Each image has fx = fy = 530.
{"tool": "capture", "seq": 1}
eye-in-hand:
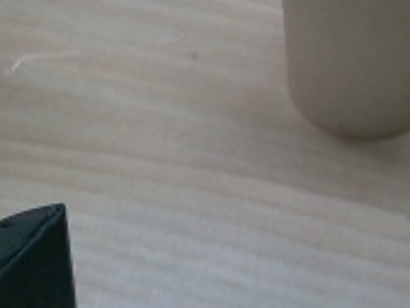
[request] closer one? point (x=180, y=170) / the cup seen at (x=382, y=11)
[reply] The cup seen at (x=382, y=11)
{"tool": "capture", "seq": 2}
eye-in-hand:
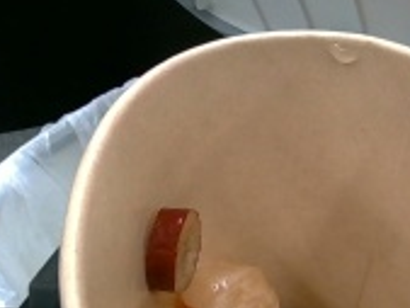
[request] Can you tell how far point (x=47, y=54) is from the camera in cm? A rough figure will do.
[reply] Around 127 centimetres
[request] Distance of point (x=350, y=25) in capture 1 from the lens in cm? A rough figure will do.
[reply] Around 14 centimetres
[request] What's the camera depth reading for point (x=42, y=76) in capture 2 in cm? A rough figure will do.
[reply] Around 130 centimetres
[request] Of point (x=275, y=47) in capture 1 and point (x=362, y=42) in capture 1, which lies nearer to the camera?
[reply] Point (x=362, y=42) in capture 1
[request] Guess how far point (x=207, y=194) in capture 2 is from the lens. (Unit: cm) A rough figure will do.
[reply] Around 13 centimetres
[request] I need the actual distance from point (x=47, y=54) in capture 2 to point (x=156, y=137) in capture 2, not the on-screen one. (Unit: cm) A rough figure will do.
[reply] Around 124 centimetres
